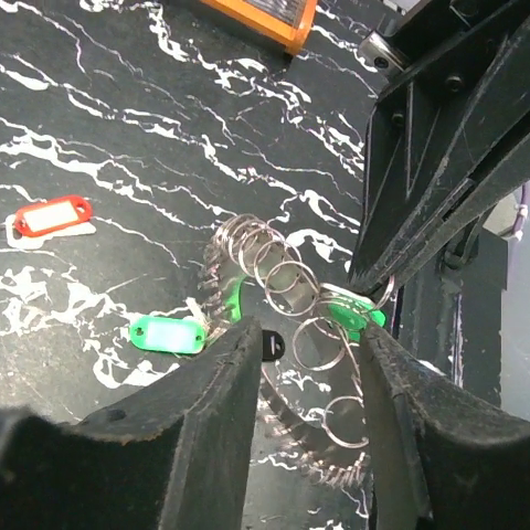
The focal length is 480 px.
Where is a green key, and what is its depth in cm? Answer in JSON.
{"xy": [170, 336], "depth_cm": 32.7}
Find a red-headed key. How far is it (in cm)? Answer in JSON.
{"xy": [43, 218], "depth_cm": 31.6}
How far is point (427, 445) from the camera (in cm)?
6.2
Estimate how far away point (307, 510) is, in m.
0.329
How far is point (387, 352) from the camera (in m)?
0.109
